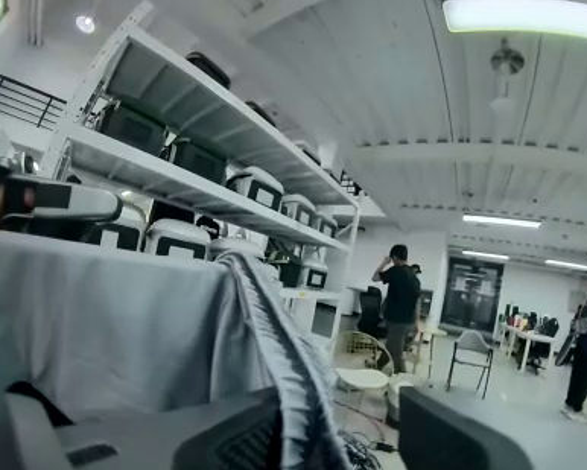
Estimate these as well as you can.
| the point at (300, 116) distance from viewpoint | 2425 mm |
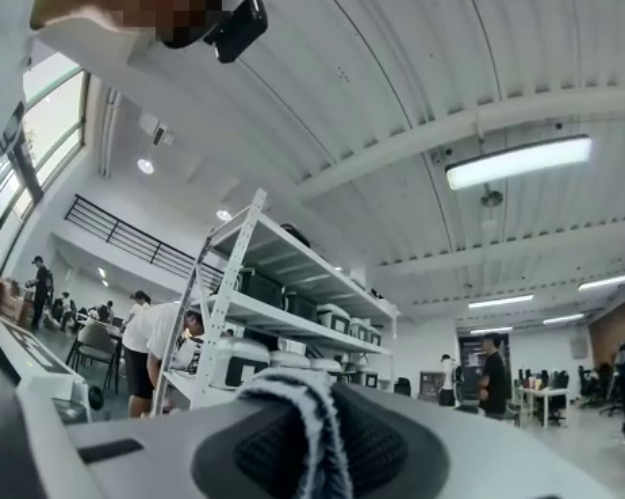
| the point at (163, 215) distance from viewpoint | 5869 mm |
